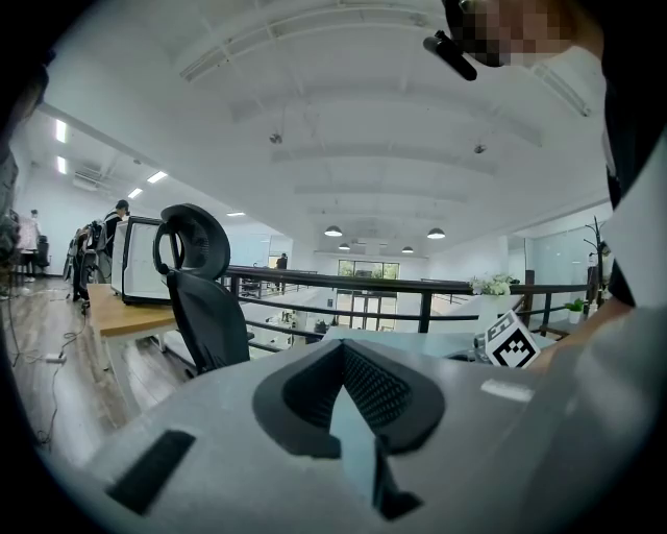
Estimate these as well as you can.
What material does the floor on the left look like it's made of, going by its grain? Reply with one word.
Wood
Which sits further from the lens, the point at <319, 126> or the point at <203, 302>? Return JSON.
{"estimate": "point at <319, 126>"}
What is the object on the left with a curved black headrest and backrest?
An office chair
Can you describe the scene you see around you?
I'm looking through a wide fisheye view at a bright, open indoor space with a high white ceiling, a dark railing and an office chair beside a desk. A light-coloured surface and a dark gripper are close in front of me, and someone's arm is at the right. There are more people further back on the left, near what looks like a clothing rack.
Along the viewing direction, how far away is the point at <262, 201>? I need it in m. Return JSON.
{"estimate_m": 3.54}
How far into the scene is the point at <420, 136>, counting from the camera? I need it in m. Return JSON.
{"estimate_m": 2.37}
